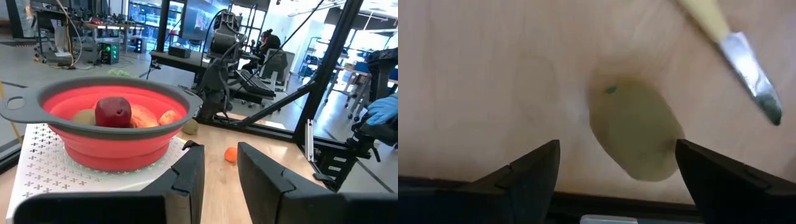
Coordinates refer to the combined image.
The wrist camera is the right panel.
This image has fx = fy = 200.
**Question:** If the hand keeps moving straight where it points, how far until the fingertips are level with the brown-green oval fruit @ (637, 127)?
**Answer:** 0.8 cm

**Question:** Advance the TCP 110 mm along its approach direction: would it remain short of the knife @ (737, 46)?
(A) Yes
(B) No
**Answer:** (B)

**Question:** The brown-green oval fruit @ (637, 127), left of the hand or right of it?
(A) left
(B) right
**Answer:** (B)

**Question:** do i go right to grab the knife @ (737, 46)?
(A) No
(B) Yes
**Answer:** (B)

